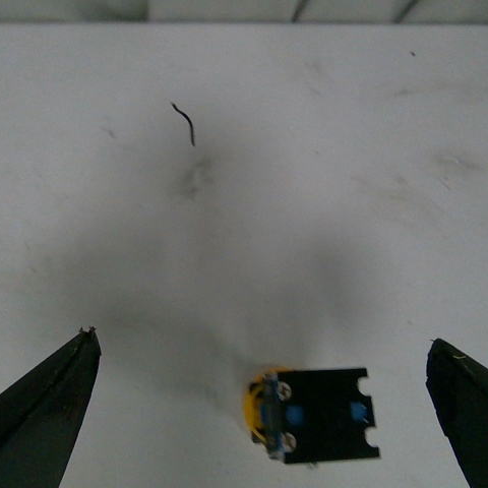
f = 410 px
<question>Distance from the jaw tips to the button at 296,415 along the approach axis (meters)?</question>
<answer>0.011 m</answer>
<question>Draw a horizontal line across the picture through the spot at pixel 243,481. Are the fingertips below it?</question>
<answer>No</answer>
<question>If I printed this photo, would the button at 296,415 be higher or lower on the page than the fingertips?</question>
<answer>Lower</answer>
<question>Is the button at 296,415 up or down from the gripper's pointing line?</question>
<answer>Down</answer>
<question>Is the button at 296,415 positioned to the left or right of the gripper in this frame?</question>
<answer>Right</answer>
